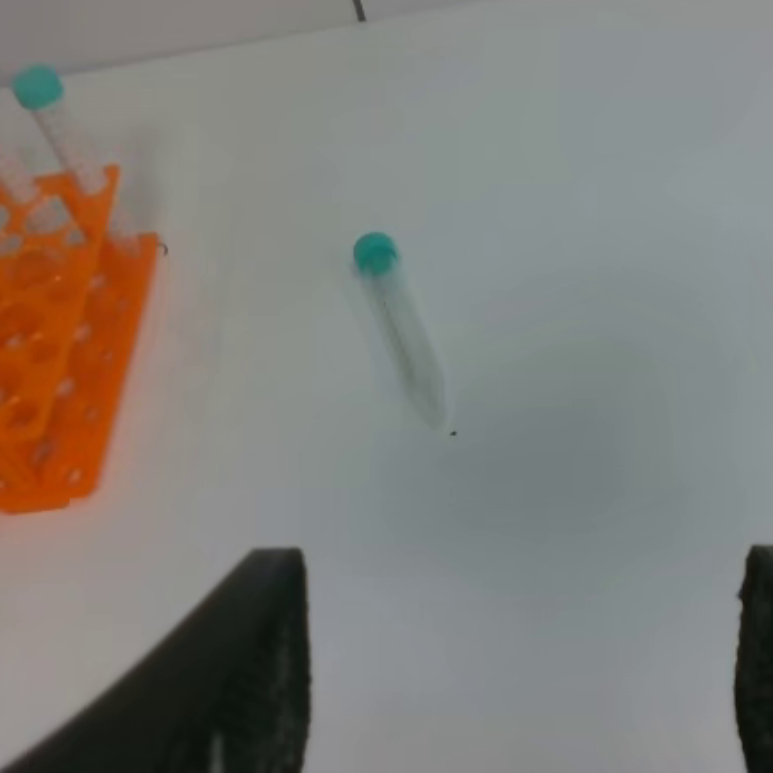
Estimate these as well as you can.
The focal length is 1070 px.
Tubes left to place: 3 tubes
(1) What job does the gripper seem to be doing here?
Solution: It seems to be picking up the loose tube, probably to put it in the rack.
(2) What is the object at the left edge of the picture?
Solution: It is an orange rack for holding tubes.
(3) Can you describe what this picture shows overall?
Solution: A clear tube with a teal cap lies on a plain white surface. On the left is an orange rack with holes, holding at least one more capped tube. Dark, blurry gripper fingers show at the bottom left and right edge.
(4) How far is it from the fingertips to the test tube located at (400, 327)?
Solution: 395 mm
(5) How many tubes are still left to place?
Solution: 3 tubes
